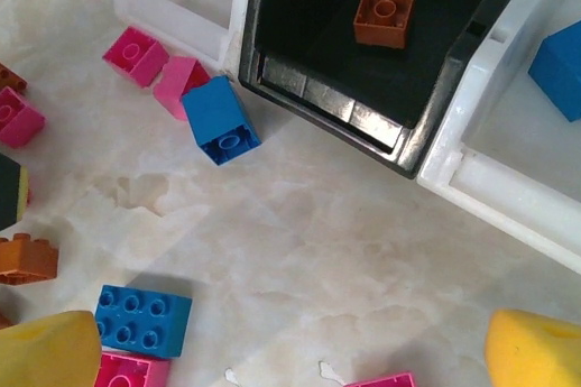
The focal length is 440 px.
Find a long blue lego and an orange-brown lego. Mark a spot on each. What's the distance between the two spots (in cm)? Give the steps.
Long blue lego: at (137, 321), depth ≈ 23.6 cm
Orange-brown lego: at (19, 261), depth ≈ 25.4 cm
Gap in the image plane ≈ 8.0 cm
Depth gap = 25.4 - 23.6 = 1.8 cm
Total distance = √(gap in the image plane² + depth gap²) = √(8.0² + 1.8²) = 8.2 cm
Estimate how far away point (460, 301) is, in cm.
22.2
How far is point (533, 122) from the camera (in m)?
0.24
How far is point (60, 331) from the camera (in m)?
0.08
